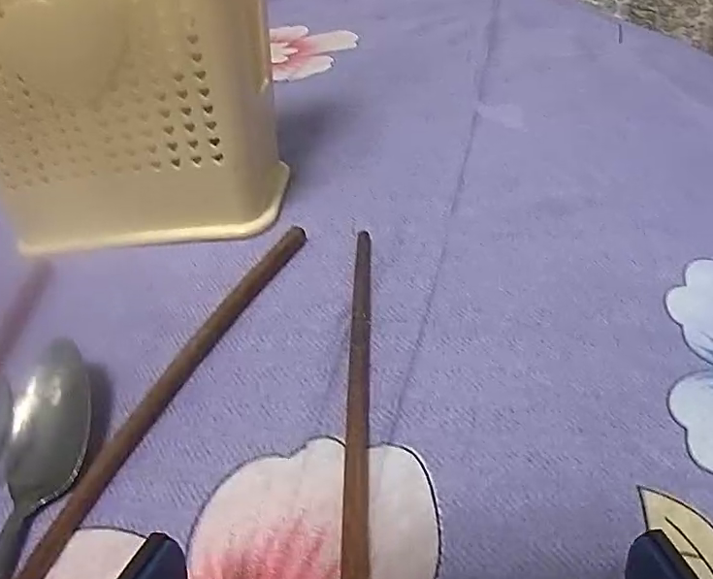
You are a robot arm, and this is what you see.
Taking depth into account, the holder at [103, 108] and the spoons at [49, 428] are 12.2 cm apart.
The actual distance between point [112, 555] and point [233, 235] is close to 14.1 cm.
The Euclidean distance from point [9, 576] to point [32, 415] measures 4.9 cm.
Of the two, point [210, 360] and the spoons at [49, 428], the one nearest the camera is the spoons at [49, 428].
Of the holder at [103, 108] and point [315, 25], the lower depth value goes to the holder at [103, 108].
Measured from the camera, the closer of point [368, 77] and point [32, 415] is point [32, 415].
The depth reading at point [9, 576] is 13.6 cm.
